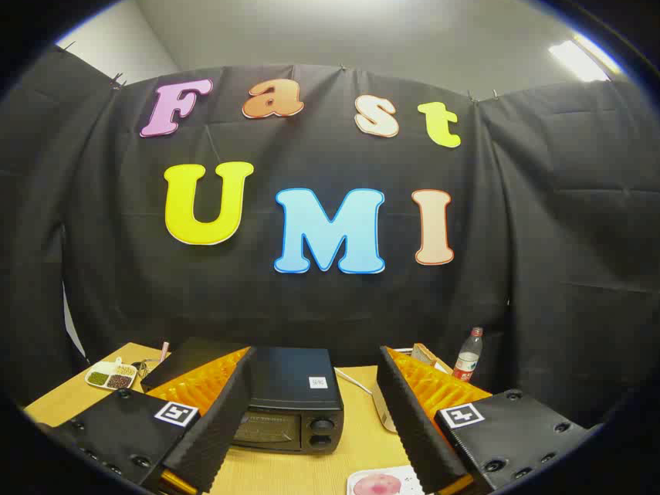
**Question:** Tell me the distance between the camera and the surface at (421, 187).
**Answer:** About 81.0 cm.

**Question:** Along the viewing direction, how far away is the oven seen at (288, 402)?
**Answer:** About 29.9 cm.

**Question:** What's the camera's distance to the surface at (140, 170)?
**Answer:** About 65.0 cm.

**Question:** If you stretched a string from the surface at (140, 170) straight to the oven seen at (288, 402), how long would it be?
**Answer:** About 91.6 cm.

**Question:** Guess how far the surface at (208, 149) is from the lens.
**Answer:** About 70.2 cm.

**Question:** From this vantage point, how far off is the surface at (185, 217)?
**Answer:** About 68.9 cm.

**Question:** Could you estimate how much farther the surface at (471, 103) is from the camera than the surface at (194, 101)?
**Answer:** About 17.2 cm.

